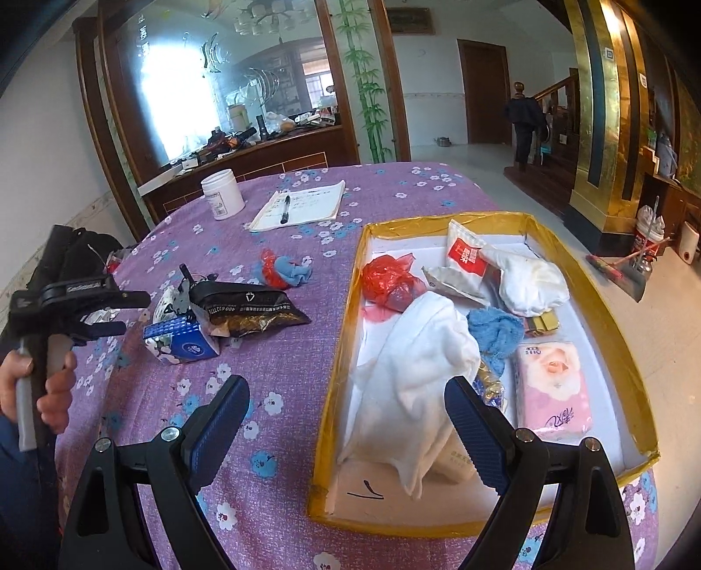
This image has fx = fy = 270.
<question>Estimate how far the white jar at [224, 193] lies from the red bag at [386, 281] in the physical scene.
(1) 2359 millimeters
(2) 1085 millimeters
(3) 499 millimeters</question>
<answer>3</answer>
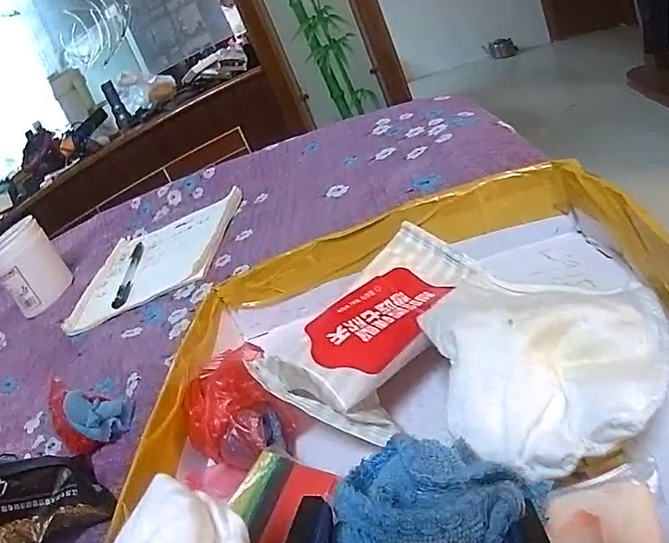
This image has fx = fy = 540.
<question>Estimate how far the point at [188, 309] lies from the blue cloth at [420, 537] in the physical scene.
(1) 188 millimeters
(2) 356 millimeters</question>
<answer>2</answer>
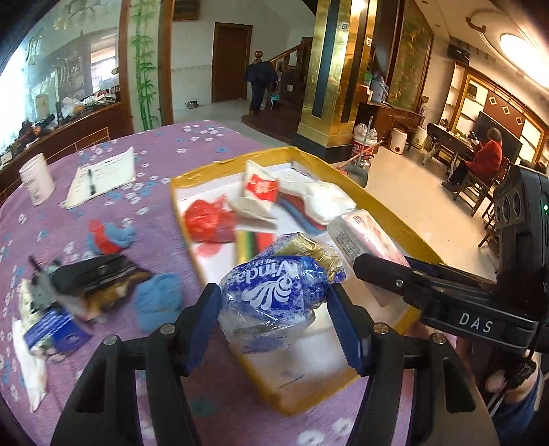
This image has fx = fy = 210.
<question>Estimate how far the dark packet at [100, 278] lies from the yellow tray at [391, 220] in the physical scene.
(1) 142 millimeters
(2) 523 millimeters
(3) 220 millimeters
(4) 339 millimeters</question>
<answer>4</answer>
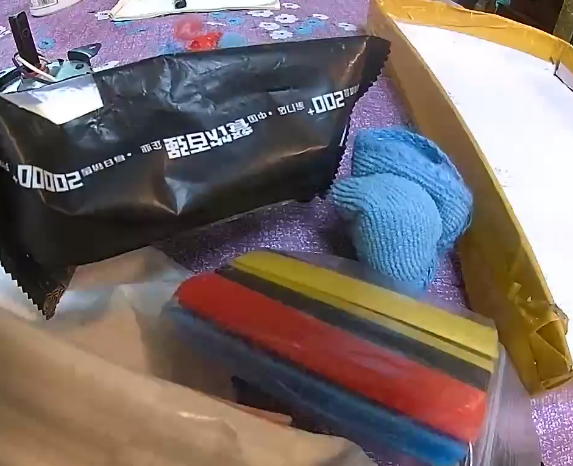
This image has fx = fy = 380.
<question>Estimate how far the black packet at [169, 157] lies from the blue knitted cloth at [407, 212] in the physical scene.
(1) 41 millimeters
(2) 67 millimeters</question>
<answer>2</answer>
